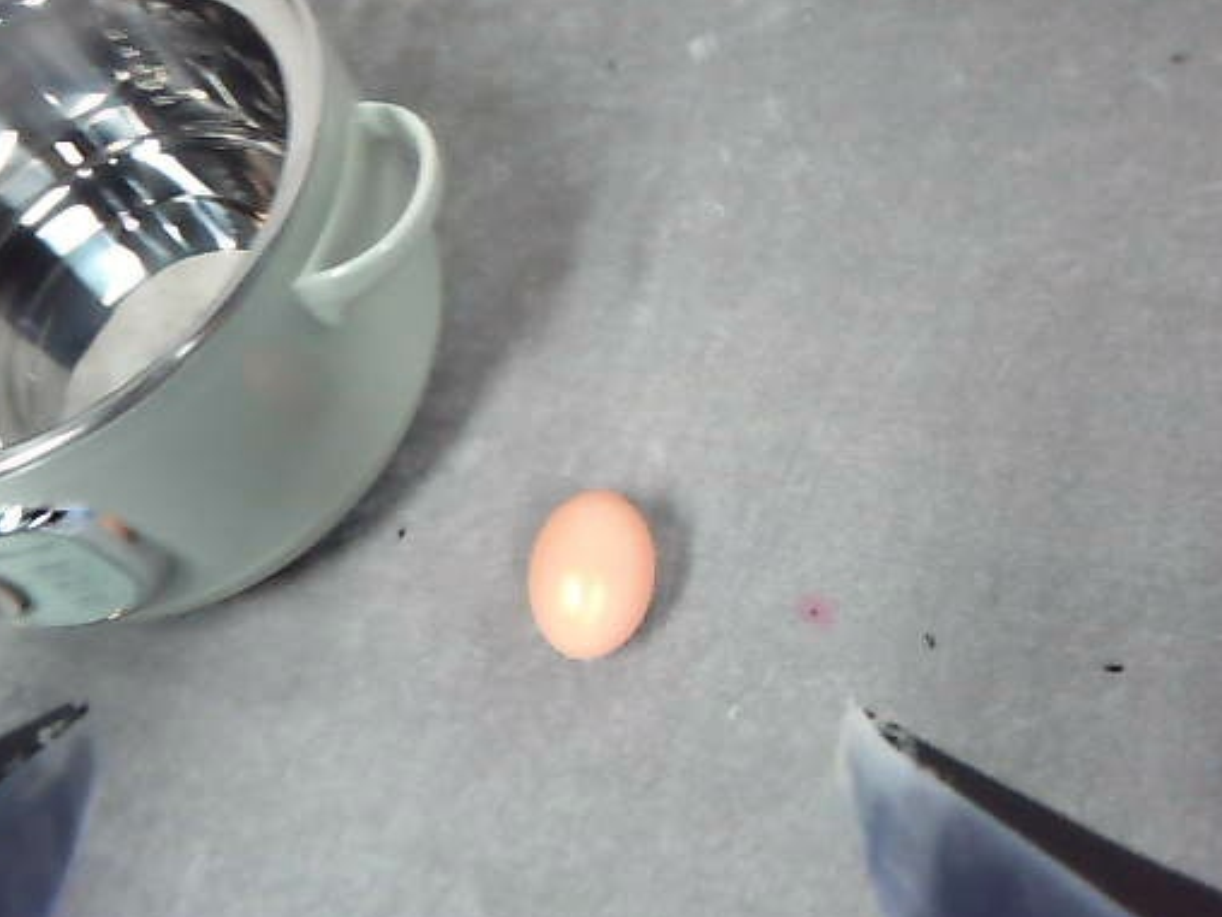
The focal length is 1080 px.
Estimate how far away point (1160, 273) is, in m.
0.38
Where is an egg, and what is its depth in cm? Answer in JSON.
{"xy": [595, 549], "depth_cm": 36.0}
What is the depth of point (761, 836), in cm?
34.5
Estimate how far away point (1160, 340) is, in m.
0.37
